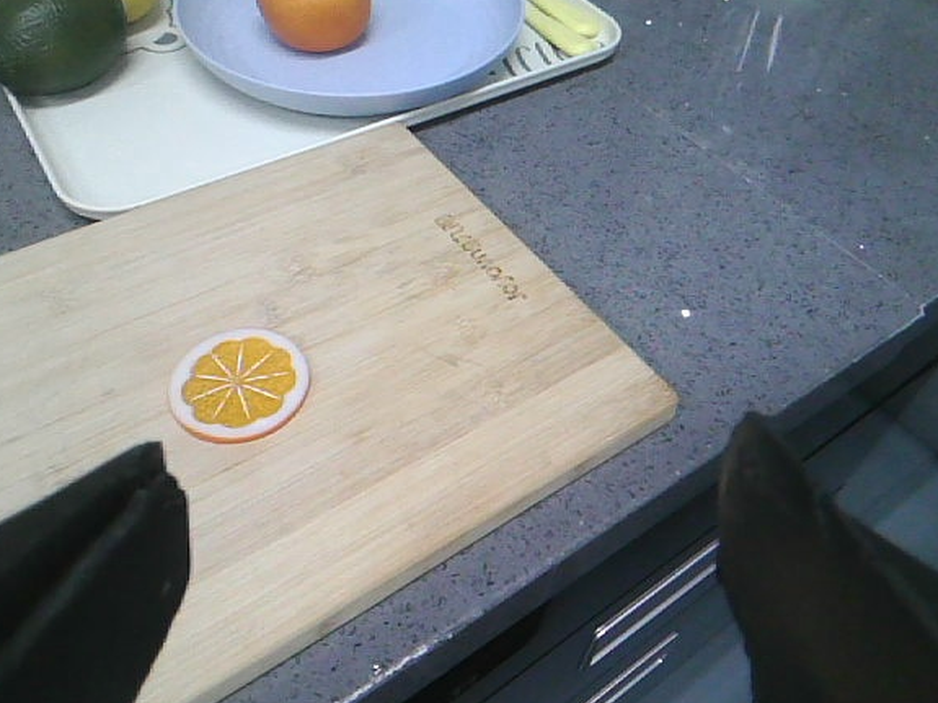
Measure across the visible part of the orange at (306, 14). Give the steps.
True size ~ 6.7 cm
Edges: (261, 14), (369, 14)
Apparent size = 369 - 261 = 108 px
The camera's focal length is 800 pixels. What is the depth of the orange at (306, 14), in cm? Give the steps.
Depth = focal length * true size / apparent size = 800 * 6.7 / 108 = 49.6 cm
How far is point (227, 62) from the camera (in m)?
0.52
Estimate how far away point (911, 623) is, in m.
0.07
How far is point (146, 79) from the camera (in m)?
0.51
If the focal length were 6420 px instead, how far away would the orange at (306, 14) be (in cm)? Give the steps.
Depth = focal length * true size / apparent size = 6420 * 6.7 / 108 = 398.3 cm
